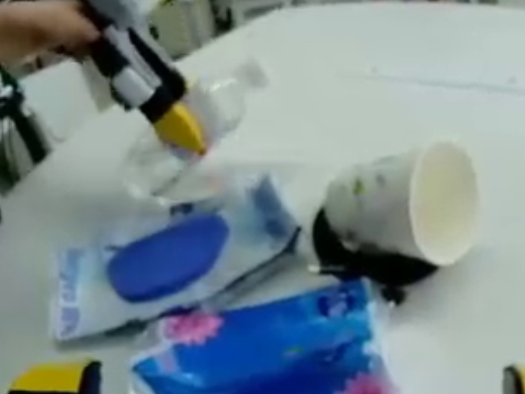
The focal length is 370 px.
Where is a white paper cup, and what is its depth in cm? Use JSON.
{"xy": [404, 204], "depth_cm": 17.7}
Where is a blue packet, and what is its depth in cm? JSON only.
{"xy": [278, 386], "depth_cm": 16.7}
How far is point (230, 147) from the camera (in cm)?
40.7
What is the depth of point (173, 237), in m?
0.288
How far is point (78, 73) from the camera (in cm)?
172.6
